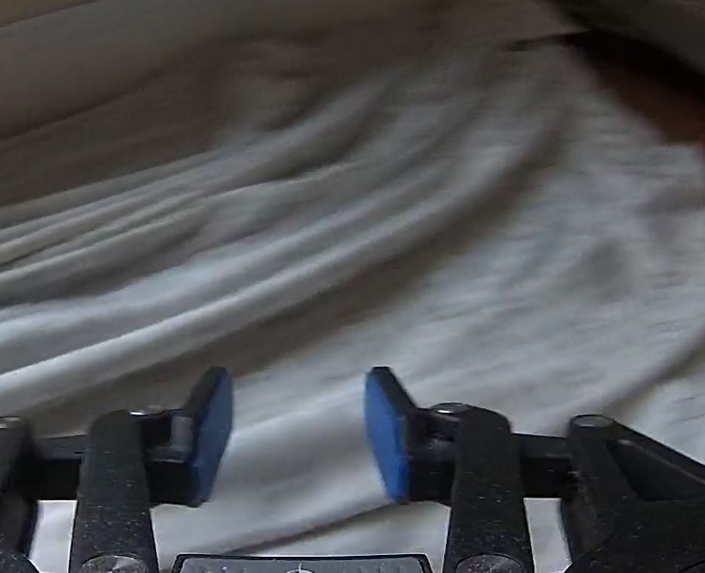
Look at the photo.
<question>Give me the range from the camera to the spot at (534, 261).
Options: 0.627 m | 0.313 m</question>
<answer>0.313 m</answer>
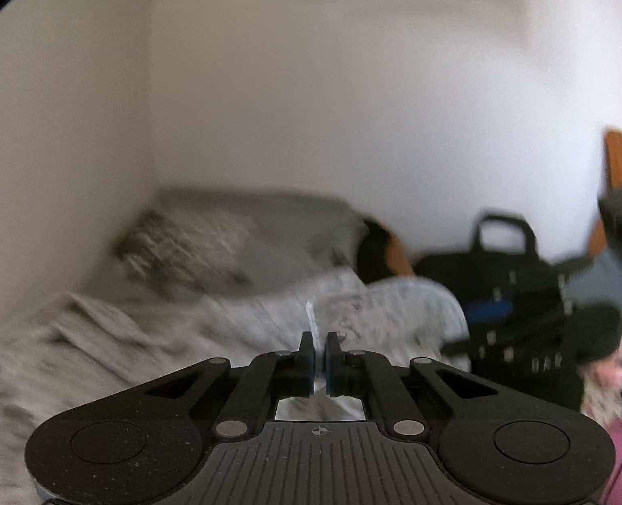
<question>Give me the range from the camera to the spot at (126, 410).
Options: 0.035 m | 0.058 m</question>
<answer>0.058 m</answer>
